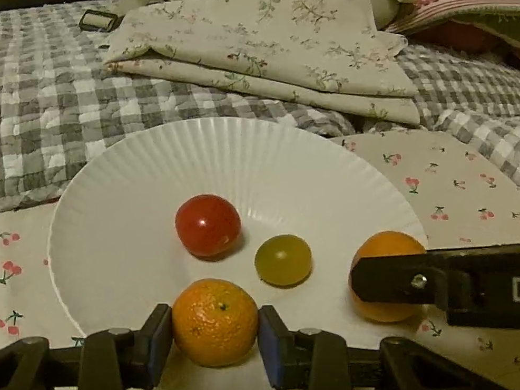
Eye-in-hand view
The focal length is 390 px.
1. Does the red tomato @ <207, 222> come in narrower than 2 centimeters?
No
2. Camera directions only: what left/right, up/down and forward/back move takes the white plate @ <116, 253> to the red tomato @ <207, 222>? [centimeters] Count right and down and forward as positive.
[+4.9, -1.7, +1.0]
